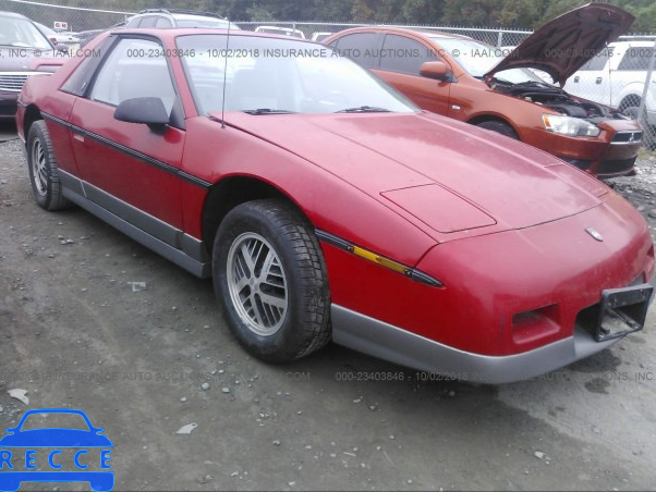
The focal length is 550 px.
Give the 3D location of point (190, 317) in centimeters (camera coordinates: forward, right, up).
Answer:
(305, -77, -40)

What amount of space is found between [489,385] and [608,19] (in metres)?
4.30

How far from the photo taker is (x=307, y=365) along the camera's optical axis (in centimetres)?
266

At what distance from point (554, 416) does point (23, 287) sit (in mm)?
2980

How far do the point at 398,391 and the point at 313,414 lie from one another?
42cm

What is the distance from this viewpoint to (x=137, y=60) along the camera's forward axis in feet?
11.4

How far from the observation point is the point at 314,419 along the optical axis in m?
2.30

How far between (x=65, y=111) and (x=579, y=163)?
454cm

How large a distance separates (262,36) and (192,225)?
1.46 metres

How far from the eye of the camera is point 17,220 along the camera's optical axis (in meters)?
4.30

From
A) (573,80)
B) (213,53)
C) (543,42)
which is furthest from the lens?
(573,80)

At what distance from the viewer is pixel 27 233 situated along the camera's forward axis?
407 centimetres

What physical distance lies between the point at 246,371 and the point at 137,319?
31.5 inches

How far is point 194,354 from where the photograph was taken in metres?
2.71

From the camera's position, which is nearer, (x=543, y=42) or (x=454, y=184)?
(x=454, y=184)

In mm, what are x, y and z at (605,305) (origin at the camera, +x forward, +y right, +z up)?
(2202, 1113, -238)

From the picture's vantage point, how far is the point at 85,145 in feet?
12.0

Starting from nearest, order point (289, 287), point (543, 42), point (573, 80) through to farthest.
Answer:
point (289, 287) < point (543, 42) < point (573, 80)

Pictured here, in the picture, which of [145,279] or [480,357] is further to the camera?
[145,279]

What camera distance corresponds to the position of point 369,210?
2144 mm

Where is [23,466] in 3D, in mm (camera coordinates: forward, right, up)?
(2000, -1109, -804)

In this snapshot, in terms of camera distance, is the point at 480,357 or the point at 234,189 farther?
the point at 234,189

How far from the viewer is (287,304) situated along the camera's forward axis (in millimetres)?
2435
